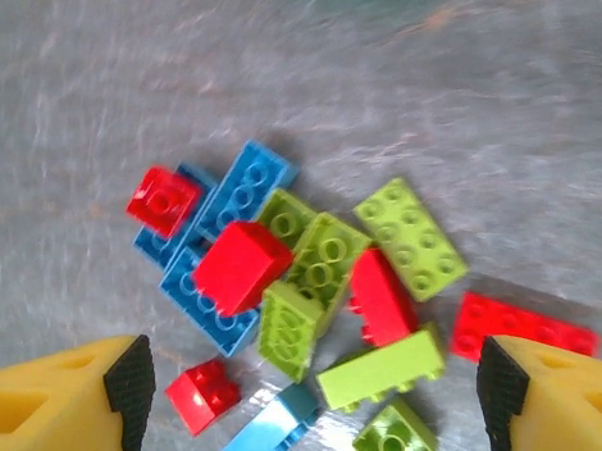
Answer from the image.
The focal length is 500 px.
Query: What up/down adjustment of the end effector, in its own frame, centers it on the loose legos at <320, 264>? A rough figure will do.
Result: Down: 0.10 metres.
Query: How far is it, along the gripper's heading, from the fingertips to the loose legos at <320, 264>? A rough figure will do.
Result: 0.16 metres.
